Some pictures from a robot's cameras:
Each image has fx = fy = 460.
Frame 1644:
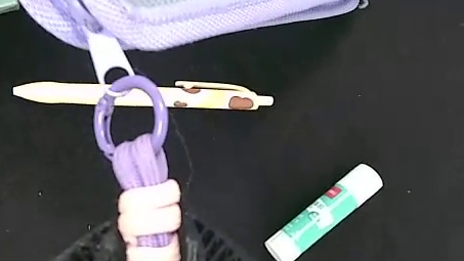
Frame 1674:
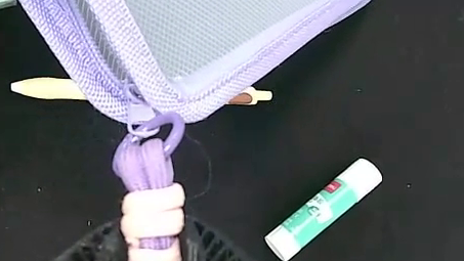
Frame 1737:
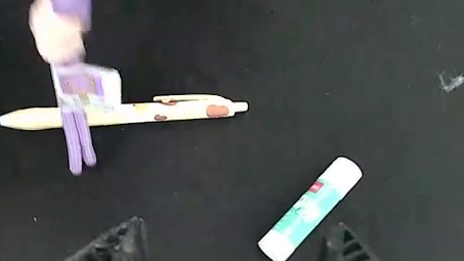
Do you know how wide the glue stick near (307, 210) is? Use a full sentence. A grasp on the glue stick near (307, 210) requires a jaw opening of about 0.8 inches.
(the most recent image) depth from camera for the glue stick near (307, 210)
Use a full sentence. By my estimate, the glue stick near (307, 210) is 12.1 inches from the camera.
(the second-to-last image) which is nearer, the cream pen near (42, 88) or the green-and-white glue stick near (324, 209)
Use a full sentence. Weighing the cream pen near (42, 88) against the green-and-white glue stick near (324, 209) for camera distance, the nearer is the cream pen.
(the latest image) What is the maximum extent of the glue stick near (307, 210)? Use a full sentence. At full length, the glue stick near (307, 210) measures close to 3.5 inches.
